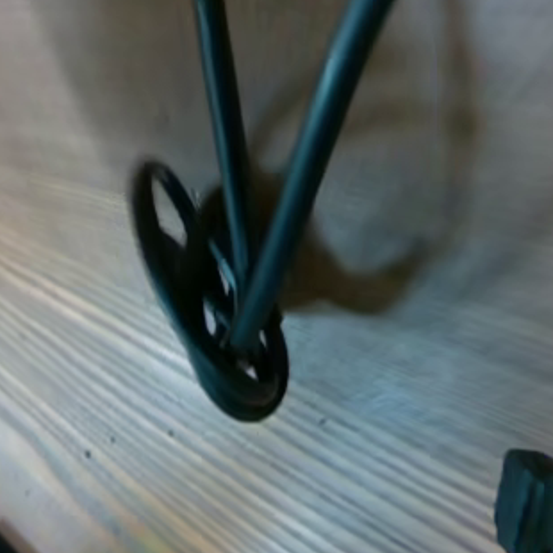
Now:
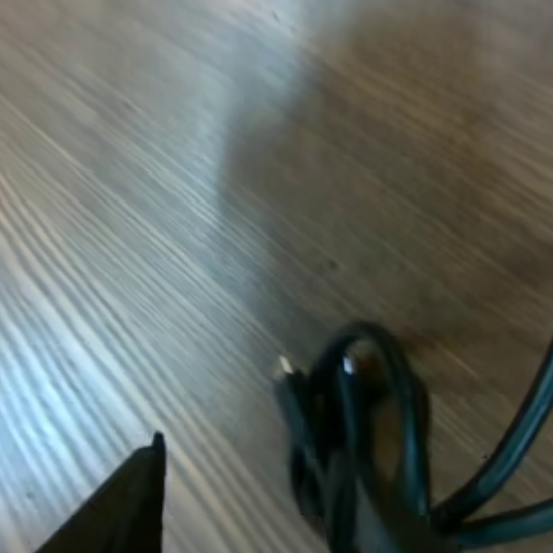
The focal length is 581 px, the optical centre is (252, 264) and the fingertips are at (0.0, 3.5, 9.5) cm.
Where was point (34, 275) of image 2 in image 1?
[20, 274]
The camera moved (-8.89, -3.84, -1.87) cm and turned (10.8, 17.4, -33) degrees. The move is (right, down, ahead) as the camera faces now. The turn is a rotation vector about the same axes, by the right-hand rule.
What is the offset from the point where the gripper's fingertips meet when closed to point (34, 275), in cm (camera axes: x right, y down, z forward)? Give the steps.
Same point in image 1: (20, 274)
Lens distortion: small
Without the rotation = (20, 274) rotated by (-10.8, -17.4, 33) degrees = (-203, 182)
Parallax in x = -203 − 34 = -237 px
Pixels from centre = -203 − 252 = -455 px
Depth = (focal length × move right − pixels from centre × move ahead) / parallax = (581 × (-8.89) − (-455) × (-1.87)) / (-237) = (-5165.09 − 850.85) / (-237) = -6015.94 / (-237) = 25.4 cm
Right of the camera = (x − centre x) × depth / focal length = (34 − 252) × 25.4 / 581 = -9.5 cm
Down from the camera = (y − centre y) × depth / focal length = (275 − 264) × 25.4 / 581 = 0.5 cm
Offset = (right, down, depth) − fingertips = (-9.5, 0.5, 25.4) − (0.0, 3.5, 9.5) = (-9.5, -3.0, 15.9) cm
If I closed now, would that point be between the fingertips? no
